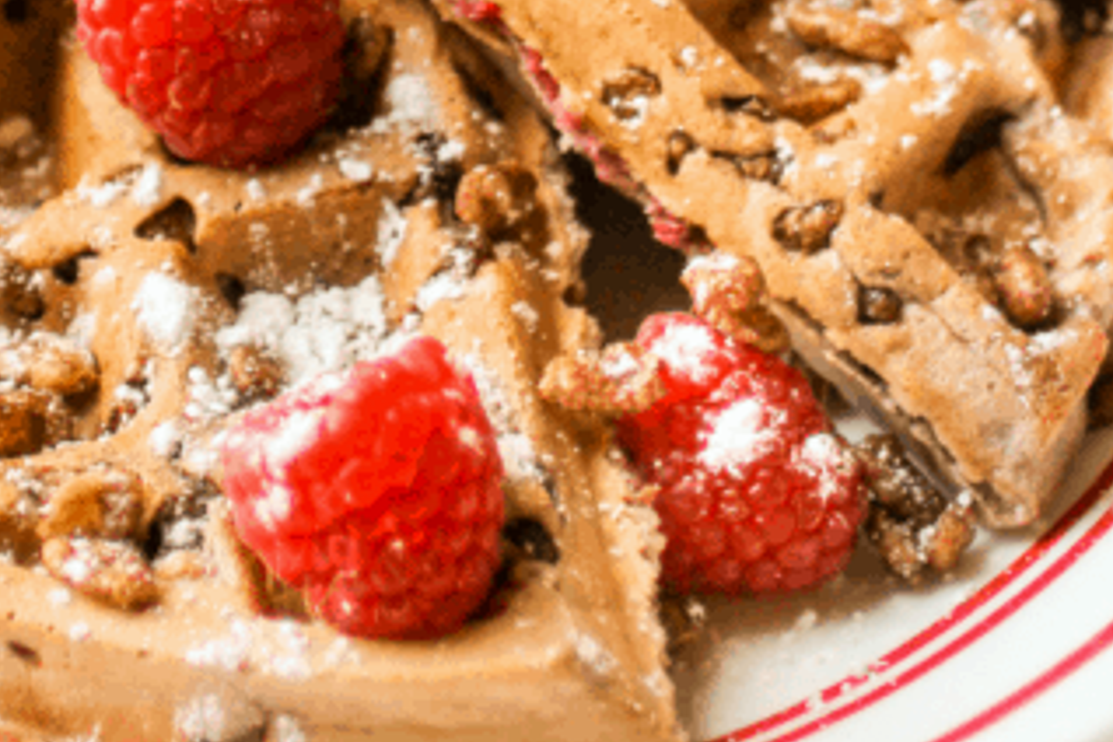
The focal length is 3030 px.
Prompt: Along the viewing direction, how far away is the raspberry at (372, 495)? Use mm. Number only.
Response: 217

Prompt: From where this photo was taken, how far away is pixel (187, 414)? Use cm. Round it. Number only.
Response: 24

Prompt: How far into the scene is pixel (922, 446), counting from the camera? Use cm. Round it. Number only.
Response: 25

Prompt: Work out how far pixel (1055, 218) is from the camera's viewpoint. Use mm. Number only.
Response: 255

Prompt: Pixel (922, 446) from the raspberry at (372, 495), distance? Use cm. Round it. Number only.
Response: 5

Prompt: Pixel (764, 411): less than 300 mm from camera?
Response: yes

